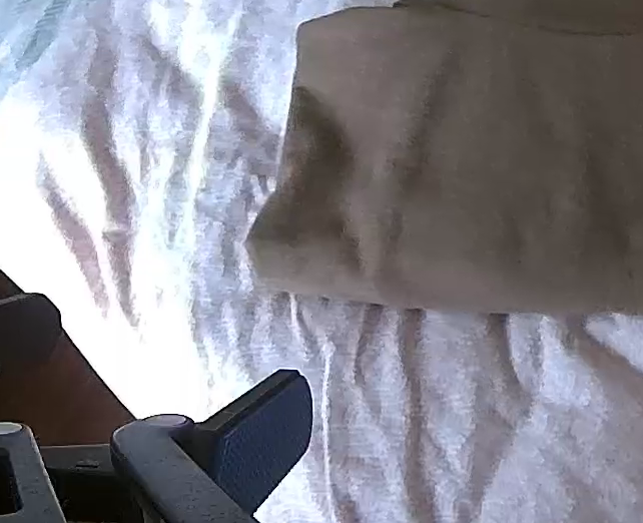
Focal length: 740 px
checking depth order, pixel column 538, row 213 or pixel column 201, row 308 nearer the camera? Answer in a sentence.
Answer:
Pixel column 538, row 213 is closer.
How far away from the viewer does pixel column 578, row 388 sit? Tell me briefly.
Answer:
348mm from the camera.
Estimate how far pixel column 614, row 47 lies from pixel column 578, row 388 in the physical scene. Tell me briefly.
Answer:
Estimated: 179mm.
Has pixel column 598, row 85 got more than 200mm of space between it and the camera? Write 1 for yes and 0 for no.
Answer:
1
